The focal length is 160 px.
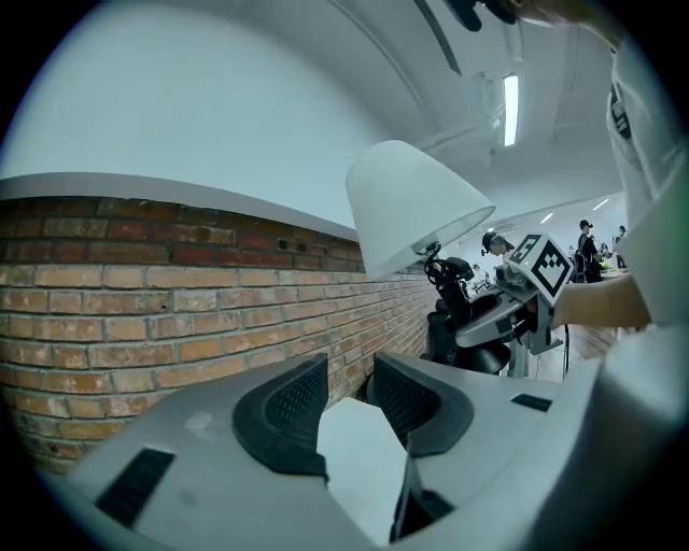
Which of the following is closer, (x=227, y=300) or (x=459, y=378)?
(x=459, y=378)

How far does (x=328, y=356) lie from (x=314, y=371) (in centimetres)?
54.7

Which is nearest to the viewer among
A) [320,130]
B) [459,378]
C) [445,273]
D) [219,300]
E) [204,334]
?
[459,378]

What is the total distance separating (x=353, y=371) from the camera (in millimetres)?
653

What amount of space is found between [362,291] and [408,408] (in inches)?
29.26

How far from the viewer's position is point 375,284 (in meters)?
0.901

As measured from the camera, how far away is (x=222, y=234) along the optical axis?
38.0 centimetres

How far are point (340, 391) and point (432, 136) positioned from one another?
244.5 centimetres

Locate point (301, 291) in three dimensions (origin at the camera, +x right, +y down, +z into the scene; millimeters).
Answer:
(-154, 54, 551)

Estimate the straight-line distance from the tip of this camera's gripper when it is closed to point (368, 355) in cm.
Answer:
73.2

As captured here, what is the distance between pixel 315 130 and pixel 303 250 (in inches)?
20.07

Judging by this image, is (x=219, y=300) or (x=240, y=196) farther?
(x=219, y=300)

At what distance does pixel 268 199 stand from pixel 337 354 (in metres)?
0.585

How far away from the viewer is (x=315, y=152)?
1.694 feet

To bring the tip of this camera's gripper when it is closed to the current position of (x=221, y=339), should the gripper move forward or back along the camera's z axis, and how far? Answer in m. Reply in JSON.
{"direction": "forward", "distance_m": 0.226}

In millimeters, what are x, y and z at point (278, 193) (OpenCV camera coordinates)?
(-179, -216, 381)

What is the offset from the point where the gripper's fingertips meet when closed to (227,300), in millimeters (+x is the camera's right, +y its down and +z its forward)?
(-319, 13, 259)

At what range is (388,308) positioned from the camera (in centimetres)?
96.3

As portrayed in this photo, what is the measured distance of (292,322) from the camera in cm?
49.9

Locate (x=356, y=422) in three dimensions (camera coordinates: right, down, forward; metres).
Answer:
(0.034, 0.481, 0.424)

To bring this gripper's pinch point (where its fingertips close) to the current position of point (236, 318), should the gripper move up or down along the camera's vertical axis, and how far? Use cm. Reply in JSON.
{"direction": "down", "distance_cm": 6.0}

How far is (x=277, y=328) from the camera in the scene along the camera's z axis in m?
0.457

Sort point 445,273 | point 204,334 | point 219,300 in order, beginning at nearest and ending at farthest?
point 445,273 → point 204,334 → point 219,300

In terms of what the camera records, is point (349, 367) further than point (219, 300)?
Yes

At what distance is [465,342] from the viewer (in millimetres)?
174

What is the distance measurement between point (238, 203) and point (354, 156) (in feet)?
2.187

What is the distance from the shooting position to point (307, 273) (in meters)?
0.580
